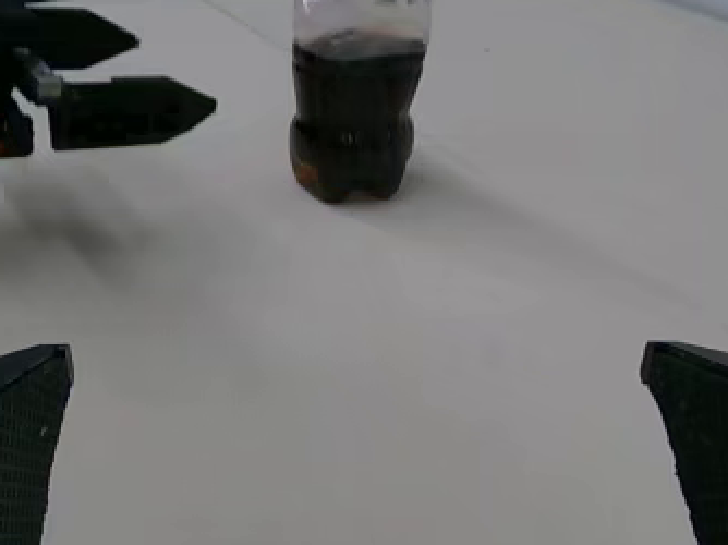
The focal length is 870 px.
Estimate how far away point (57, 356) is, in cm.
9.9
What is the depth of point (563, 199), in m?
0.438
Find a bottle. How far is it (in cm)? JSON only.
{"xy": [362, 25], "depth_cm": 37.5}
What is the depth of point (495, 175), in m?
0.456
